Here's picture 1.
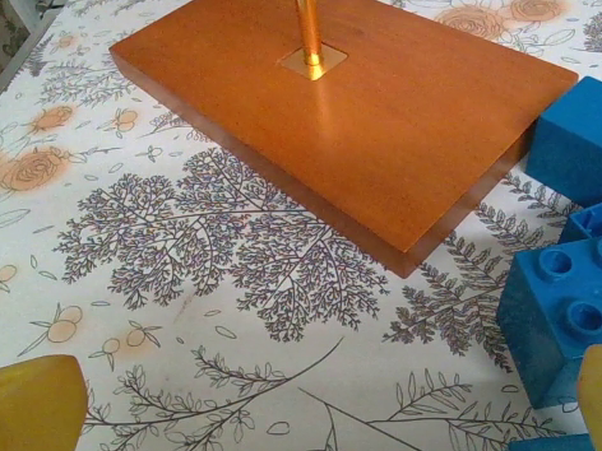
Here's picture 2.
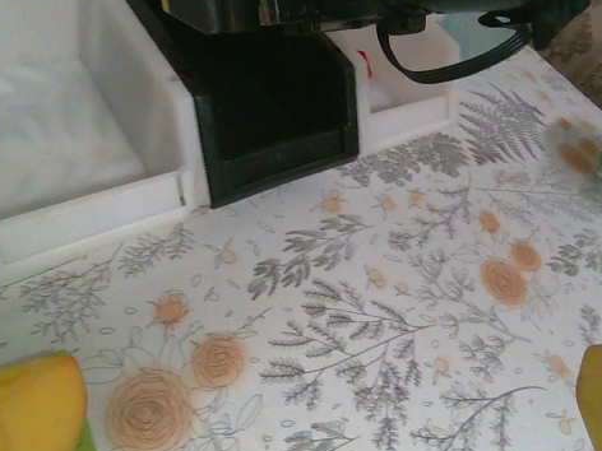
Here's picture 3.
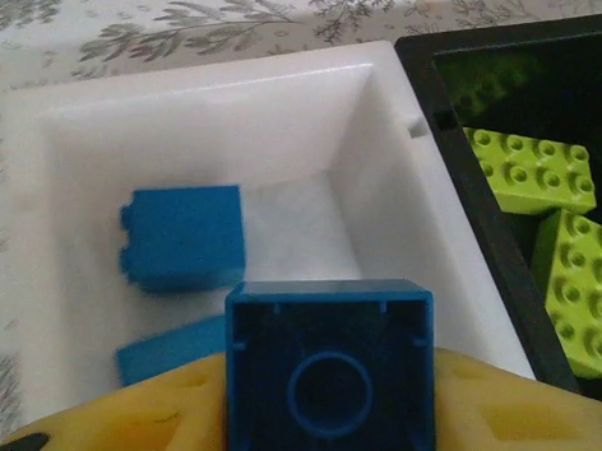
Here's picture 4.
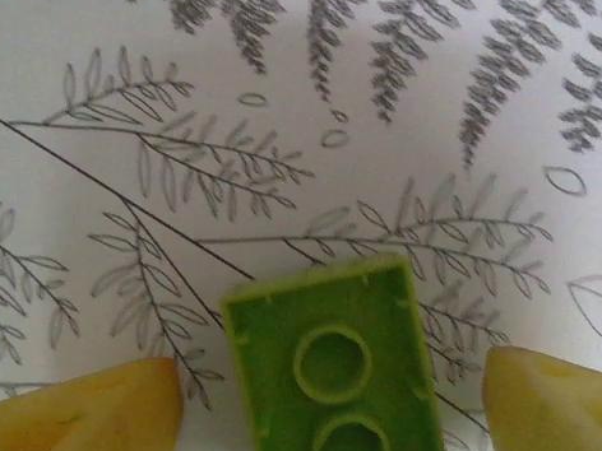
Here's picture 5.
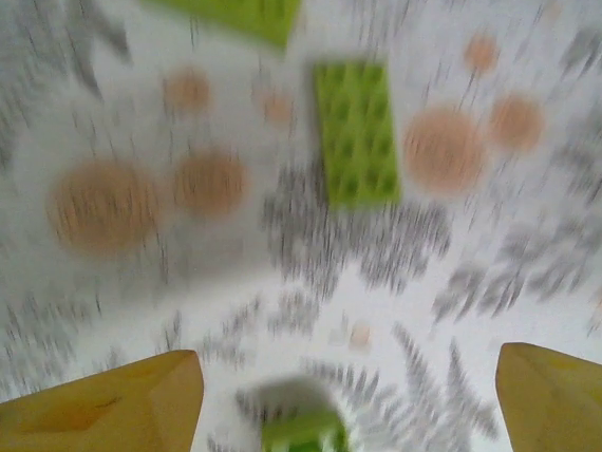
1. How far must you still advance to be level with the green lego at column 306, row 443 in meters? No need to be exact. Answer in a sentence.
That'd be 0.03 m.
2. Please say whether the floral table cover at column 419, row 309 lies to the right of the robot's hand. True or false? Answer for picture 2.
true
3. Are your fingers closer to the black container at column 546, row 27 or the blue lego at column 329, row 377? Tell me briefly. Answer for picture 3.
Nearer: the blue lego
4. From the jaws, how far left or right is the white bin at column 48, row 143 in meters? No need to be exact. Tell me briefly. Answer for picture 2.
Looks like 0.17 m left.
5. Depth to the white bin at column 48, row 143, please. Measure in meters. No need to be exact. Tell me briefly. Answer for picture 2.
About 0.31 m.
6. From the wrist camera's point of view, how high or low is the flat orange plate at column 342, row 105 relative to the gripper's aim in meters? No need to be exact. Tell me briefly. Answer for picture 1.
0.01 m up in the wrist view.
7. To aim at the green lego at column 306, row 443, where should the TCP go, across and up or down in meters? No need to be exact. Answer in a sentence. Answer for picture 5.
Slide 0.01 m left and 0.07 m down.
